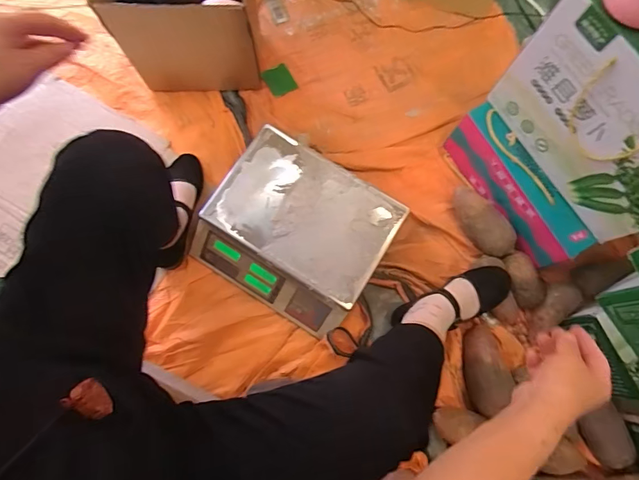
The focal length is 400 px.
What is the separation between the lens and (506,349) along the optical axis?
2.699 feet

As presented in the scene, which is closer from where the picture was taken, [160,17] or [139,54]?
[160,17]

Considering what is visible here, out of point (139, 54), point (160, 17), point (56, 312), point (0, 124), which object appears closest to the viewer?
point (56, 312)

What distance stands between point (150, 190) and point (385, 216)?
0.423 m

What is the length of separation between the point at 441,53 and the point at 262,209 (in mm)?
611

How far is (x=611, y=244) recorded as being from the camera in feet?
2.876

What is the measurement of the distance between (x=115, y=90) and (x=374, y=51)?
2.031 feet

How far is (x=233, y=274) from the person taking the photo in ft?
2.697

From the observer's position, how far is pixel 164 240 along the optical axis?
1.887 feet

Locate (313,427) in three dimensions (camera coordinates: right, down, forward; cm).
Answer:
(-0.6, 19.8, 42.8)

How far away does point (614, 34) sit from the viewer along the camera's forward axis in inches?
21.29

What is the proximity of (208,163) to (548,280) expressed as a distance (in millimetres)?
779

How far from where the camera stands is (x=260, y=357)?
0.806 metres

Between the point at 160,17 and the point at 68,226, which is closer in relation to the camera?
the point at 68,226

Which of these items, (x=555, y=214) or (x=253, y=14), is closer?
(x=555, y=214)

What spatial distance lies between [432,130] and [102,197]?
2.311 feet

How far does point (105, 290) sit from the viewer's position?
52.2 centimetres

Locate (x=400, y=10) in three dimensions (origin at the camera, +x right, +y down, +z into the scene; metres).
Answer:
(0.202, -0.575, 1.014)

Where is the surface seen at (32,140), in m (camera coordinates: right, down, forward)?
(-0.647, -0.225, 0.912)

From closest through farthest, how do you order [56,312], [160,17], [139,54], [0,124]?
[56,312], [160,17], [139,54], [0,124]

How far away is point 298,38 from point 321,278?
616 mm

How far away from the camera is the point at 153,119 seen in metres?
0.932

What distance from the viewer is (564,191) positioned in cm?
74.9
